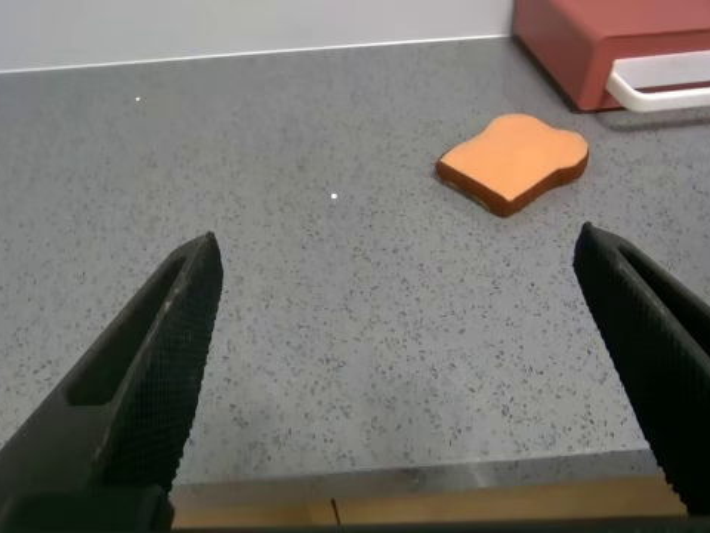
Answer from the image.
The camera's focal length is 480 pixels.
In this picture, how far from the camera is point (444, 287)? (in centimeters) Close to 33.7cm.
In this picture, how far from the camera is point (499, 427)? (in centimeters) Close to 26.5cm.
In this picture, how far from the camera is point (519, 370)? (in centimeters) Close to 28.9cm.
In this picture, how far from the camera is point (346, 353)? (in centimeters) Close to 30.4cm.
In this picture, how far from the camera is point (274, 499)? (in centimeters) Close to 25.8cm.
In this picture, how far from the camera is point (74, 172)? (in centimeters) Close to 46.3cm.
